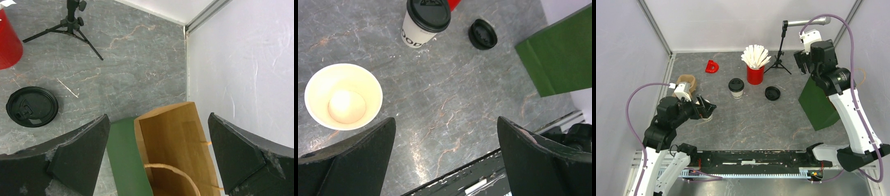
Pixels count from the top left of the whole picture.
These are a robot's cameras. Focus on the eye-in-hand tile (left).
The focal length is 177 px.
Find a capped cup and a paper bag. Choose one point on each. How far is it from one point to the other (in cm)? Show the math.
Capped cup: at (32, 106), depth ≈ 39.5 cm
Paper bag: at (172, 143), depth ≈ 37.1 cm
Gap in the image plane ≈ 32.3 cm
Depth gap = 39.5 - 37.1 = 2.4 cm
Distance = √(gap in the image plane² + depth gap²) = √(32.3² + 2.4²) = 32.4 cm
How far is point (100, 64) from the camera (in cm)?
50.7
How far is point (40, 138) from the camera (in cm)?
40.8
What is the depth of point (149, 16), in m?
0.623
